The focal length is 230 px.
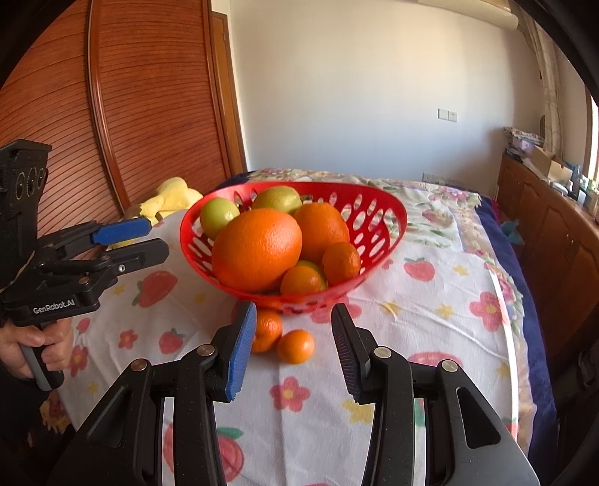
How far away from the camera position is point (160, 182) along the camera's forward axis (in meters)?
0.88

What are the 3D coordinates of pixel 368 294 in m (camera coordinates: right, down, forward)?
(0.090, 0.056, 0.263)

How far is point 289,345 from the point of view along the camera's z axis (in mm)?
191

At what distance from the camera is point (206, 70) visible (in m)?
0.90

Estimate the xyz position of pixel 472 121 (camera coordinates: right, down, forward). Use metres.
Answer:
(1.467, -1.039, 1.244)

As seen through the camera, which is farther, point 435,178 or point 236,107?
point 236,107

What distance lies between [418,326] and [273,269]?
0.17 meters

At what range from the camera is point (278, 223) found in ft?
0.68

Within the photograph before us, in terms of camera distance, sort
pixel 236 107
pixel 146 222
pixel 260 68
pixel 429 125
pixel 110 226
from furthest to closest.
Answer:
pixel 236 107, pixel 260 68, pixel 429 125, pixel 146 222, pixel 110 226

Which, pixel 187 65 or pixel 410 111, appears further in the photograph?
pixel 410 111

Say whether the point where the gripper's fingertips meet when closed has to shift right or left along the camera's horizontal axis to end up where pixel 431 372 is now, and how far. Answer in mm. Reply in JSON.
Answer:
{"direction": "right", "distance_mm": 51}

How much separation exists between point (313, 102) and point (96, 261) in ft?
6.89

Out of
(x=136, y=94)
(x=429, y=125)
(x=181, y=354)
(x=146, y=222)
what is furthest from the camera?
(x=429, y=125)

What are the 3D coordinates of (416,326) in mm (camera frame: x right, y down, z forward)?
(135, 87, 216)

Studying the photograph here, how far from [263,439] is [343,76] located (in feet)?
6.97

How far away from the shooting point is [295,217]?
27.8cm

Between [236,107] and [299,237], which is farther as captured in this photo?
[236,107]

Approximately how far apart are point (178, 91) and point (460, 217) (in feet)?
4.79

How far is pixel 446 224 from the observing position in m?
0.84

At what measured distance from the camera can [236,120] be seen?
203.7cm

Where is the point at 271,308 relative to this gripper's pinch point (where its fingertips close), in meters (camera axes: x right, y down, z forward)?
(-0.021, 0.019, 0.074)

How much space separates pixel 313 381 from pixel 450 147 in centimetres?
208.0

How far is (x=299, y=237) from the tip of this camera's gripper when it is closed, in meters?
0.10

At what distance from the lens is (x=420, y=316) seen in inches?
8.87

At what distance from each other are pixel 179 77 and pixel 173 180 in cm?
58.6

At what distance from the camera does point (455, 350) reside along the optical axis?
181mm

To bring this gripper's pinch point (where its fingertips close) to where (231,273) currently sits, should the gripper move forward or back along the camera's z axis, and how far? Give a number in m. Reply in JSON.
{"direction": "forward", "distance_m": 0.065}
